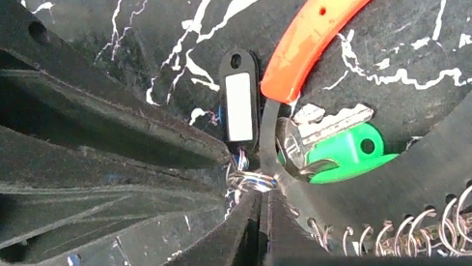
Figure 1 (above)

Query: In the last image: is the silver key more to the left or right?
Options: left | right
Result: right
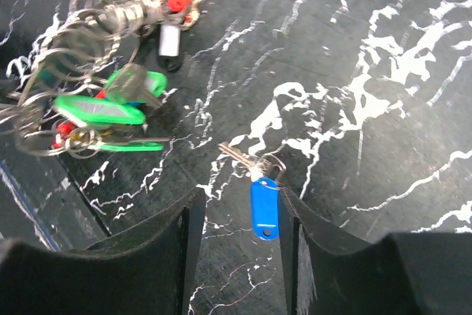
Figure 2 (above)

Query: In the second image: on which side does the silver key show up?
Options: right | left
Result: left
